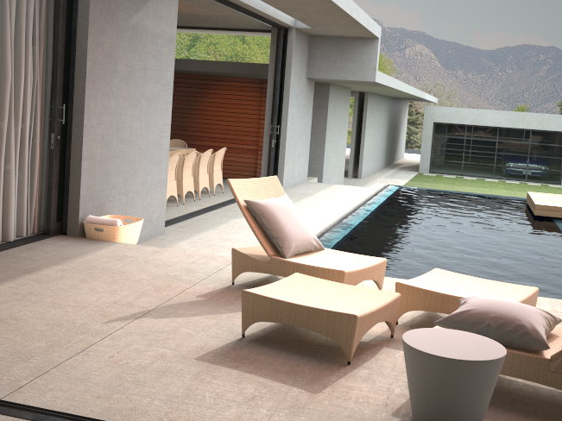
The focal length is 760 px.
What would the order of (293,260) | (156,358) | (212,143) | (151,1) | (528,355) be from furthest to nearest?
1. (212,143)
2. (151,1)
3. (293,260)
4. (156,358)
5. (528,355)

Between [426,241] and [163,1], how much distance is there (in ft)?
15.7

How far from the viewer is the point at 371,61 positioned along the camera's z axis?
1611 cm

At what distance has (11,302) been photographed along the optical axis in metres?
5.09

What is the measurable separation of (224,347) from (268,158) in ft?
36.3

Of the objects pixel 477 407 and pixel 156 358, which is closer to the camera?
pixel 477 407

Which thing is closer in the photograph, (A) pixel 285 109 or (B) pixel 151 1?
(B) pixel 151 1

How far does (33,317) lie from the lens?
479 centimetres

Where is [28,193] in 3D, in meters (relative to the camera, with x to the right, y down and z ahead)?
(-2.40, -0.16, 7.19)

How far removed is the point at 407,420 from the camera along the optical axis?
3.68 m

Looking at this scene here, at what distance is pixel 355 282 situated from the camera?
222 inches

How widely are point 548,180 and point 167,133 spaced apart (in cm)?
2445

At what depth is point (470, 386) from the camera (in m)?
3.44

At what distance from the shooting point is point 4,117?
6687 mm

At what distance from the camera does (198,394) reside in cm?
378

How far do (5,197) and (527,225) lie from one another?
29.8ft

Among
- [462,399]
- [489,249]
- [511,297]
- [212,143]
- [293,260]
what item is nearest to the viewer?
[462,399]

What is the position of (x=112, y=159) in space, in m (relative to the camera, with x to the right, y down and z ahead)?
(-1.78, -0.54, 8.01)

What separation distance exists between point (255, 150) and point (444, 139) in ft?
44.4

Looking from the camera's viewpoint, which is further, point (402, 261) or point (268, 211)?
point (402, 261)

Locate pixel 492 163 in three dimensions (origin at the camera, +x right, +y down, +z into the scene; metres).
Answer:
(8.55, -1.92, 31.07)

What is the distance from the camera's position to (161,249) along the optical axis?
7.18m

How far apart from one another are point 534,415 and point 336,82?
15.0 metres
